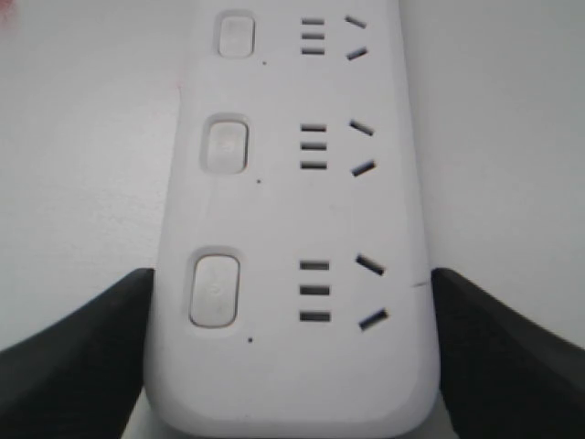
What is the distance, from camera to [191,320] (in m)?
0.108

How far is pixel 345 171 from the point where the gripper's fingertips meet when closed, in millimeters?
42

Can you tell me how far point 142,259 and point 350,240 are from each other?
0.071 meters

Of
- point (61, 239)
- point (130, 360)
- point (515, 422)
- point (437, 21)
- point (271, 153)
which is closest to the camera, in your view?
point (515, 422)

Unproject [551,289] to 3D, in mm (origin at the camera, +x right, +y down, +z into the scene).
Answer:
(83, 29, 144)

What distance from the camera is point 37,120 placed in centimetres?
16.9

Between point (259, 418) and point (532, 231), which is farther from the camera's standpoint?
point (532, 231)

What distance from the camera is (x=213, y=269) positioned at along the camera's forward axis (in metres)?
0.113

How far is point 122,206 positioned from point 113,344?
69 mm

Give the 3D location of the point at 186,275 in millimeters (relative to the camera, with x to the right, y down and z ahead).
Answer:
(-26, 19, 113)

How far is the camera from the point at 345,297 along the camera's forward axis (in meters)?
0.111

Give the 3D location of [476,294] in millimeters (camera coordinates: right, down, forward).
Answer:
(41, 21, 101)

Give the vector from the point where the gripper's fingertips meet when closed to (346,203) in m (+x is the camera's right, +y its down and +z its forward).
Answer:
(0.013, -0.031, 0.002)

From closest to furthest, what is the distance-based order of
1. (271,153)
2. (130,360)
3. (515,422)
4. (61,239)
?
(515,422)
(130,360)
(271,153)
(61,239)

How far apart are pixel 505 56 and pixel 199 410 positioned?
171 mm

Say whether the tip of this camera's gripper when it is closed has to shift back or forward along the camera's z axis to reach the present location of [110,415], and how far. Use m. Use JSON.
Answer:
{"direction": "back", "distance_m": 0.025}

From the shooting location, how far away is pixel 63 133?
166 millimetres

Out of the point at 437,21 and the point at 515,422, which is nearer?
the point at 515,422

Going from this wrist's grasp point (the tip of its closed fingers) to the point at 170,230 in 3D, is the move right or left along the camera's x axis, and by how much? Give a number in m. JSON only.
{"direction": "left", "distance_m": 0.033}

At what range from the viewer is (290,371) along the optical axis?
0.339 ft

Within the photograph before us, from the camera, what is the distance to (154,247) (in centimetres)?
14.9

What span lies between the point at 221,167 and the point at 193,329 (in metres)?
0.044

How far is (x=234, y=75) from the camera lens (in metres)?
0.139

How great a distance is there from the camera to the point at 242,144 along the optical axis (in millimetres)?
129

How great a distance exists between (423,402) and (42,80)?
6.81 inches

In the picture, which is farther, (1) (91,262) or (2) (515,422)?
(1) (91,262)

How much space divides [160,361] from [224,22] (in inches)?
4.16
